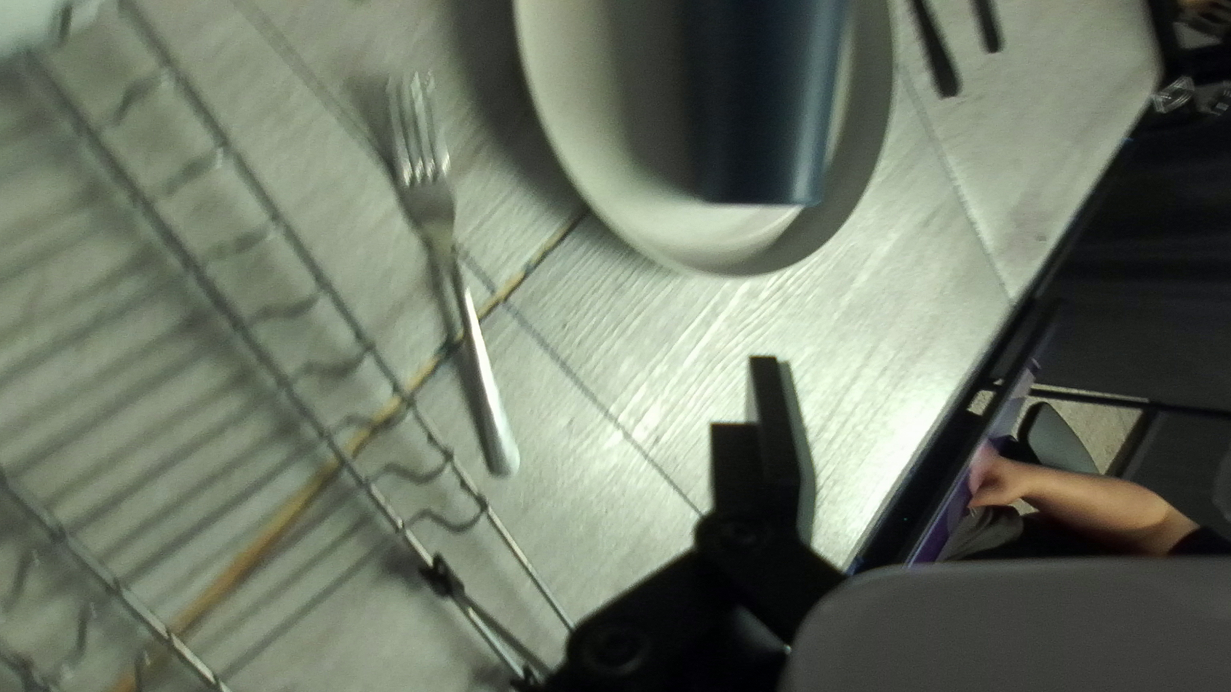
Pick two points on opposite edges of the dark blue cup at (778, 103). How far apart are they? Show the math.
Physical span ≈ 7.2 cm
Edges: (687, 103), (836, 103)
Span in the image = 836 - 687 = 149 px
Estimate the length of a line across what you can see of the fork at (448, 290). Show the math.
Physical span ≈ 17.4 cm
Edges: (400, 82), (490, 472)
Span in the image = √((490 - 400)² + (472 - 82)²) = 400 px
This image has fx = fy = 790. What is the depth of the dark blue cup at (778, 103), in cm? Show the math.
Depth = focal length · physical span / span in the image = 790 · 7.2 / 149 = 38.2 cm
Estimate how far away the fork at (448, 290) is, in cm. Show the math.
Depth = focal length · physical span / span in the image = 790 · 17.4 / 400 = 34.4 cm
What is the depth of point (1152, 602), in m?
0.08
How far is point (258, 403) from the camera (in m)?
0.31
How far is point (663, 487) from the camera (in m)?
0.43
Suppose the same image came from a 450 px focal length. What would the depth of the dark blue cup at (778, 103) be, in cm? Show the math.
Depth = focal length · physical span / span in the image = 450 · 7.2 / 149 = 21.7 cm
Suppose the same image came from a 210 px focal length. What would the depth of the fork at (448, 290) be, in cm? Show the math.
Depth = focal length · physical span / span in the image = 210 · 17.4 / 400 = 9.1 cm
